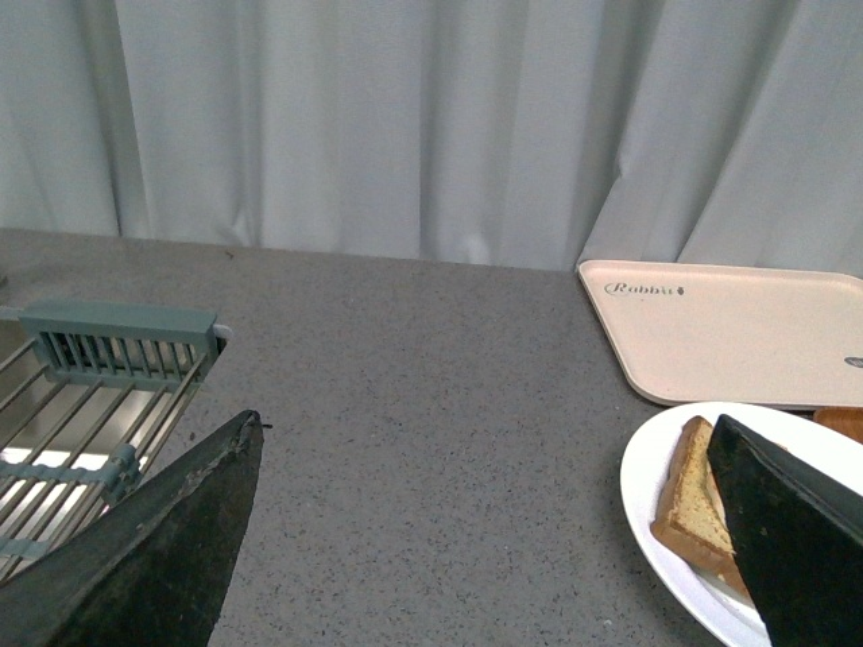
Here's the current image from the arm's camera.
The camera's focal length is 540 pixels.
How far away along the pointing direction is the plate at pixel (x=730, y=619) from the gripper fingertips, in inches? Looks like 4 inches.
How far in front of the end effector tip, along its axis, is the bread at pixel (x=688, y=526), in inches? Roughly 6 inches ahead of the tips.
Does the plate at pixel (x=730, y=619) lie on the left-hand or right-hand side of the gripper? I'm going with right.
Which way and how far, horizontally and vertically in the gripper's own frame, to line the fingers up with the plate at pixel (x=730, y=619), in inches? Go 6 inches to the right and 9 inches down.
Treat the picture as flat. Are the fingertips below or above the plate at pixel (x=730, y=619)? In the picture, the fingertips are above the plate at pixel (x=730, y=619).
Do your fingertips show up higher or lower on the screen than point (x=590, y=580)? The fingertips are higher in the shot.
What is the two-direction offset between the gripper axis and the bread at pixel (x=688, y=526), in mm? To center the bread at pixel (x=688, y=526) on the tool axis, the gripper moves 148 millimeters to the right and 197 millimeters down.
